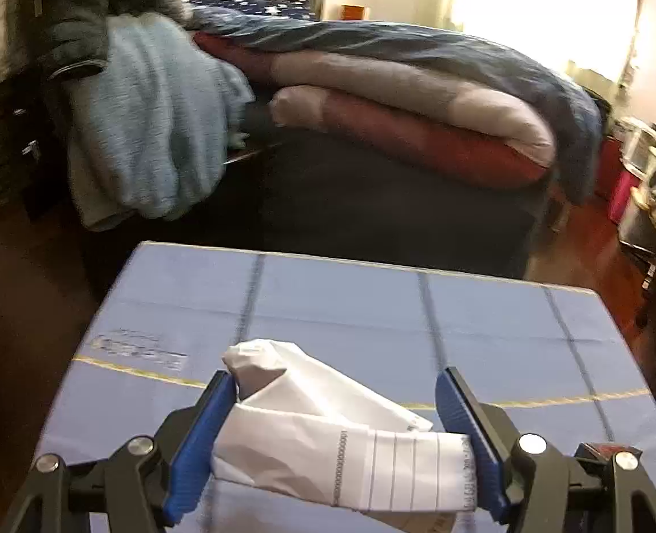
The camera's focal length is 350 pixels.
Does this frame include the crumpled white paper?
Yes.
Let me know the depth of the blue table at (337,304).
31.4 centimeters.
